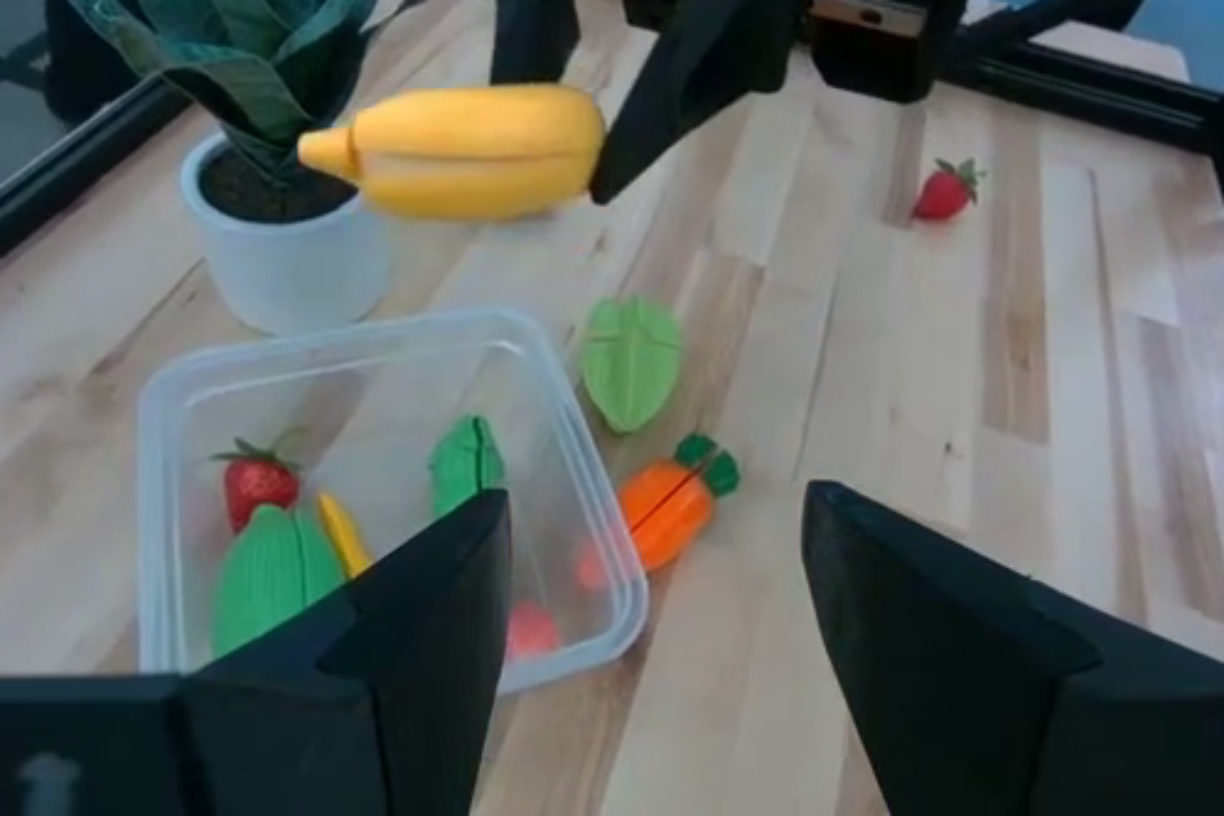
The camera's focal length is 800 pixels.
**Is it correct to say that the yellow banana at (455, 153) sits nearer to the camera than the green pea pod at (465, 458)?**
yes

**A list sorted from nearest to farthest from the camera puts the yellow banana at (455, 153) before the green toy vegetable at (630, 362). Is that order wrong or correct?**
correct

